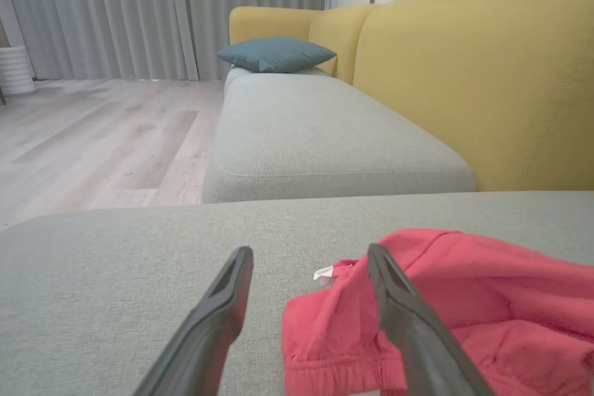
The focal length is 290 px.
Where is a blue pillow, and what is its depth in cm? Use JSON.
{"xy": [281, 54], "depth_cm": 144.7}
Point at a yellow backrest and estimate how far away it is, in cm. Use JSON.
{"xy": [539, 81], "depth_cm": 51.0}
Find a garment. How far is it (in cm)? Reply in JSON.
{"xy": [574, 336], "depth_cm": 12.3}
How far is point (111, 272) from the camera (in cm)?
25.1
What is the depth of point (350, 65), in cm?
148.3
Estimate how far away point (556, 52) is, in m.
0.48
